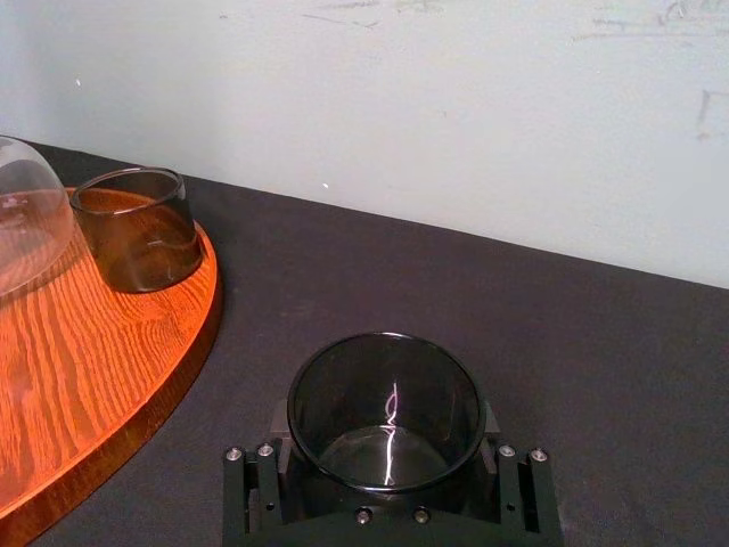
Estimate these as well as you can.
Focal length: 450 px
What's the camera's distance to point (x=89, y=116), in centimetres? No need to be exact.
Answer: 48 centimetres
How far back from the lens is point (x=362, y=222), in centimetres? No need to be exact.
Answer: 37 centimetres
Estimate the distance between the camera and point (x=517, y=392). I need it in centimetres. No need to be exact.
Answer: 22 centimetres
Report the depth difference of point (x=149, y=194) with respect to point (x=90, y=498). I need it in centimetres. No need to be exact.
Answer: 12 centimetres
How far away does point (x=707, y=349) sit from the point where this was shot, in centimetres? No need to be exact.
Answer: 25 centimetres
Camera distance of point (x=25, y=386), in centimetres? No need to be exact.
Answer: 23 centimetres
